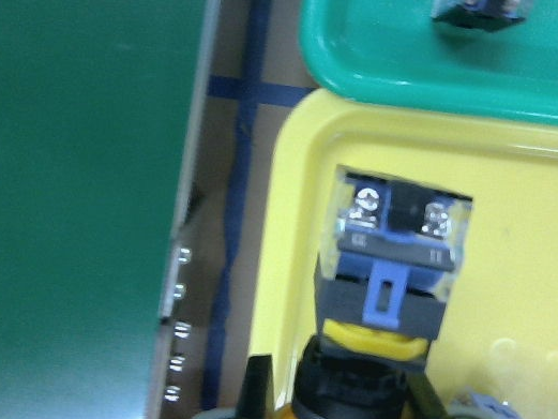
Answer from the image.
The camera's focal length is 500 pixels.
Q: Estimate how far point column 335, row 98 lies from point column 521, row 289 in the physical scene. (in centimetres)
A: Roughly 14.4 cm
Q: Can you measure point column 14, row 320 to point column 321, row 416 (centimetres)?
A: Roughly 12.7 cm
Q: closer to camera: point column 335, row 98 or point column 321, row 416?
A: Point column 321, row 416
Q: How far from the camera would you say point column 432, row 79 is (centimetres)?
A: Roughly 20.9 cm
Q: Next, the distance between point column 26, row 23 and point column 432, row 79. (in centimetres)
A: Roughly 15.4 cm
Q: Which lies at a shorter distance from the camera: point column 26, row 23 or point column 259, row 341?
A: Point column 26, row 23
